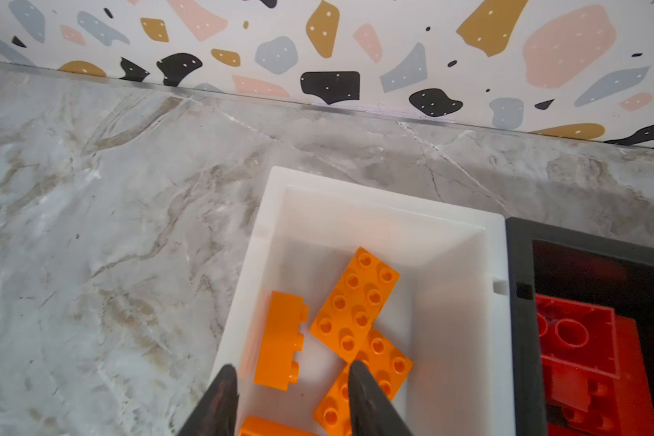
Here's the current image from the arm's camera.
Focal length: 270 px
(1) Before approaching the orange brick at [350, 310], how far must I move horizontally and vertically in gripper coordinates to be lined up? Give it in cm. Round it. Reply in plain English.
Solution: It's 4 centimeters right and 4 centimeters down.
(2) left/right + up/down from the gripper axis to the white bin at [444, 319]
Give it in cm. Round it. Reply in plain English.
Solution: It's 9 centimeters right and 2 centimeters down in the gripper's frame.
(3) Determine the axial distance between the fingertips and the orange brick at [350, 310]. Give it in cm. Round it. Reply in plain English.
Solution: 7 centimeters forward.
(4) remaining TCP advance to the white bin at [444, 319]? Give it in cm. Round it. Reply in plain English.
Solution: The white bin at [444, 319]: 5 centimeters.
